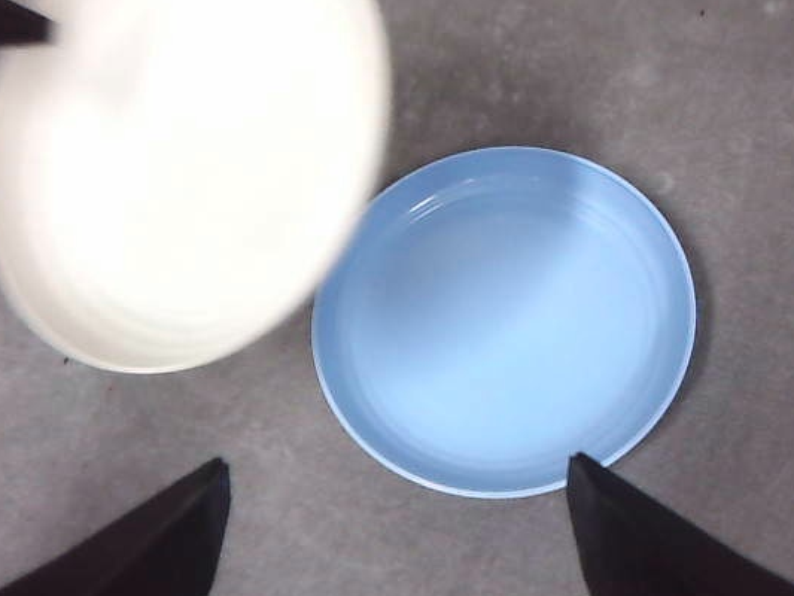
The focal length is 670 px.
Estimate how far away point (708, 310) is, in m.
0.351
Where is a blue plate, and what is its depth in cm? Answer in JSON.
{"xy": [505, 319], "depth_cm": 37.1}
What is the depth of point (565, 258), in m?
0.376
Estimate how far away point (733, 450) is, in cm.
32.1
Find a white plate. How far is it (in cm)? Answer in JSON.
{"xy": [185, 163], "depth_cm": 28.1}
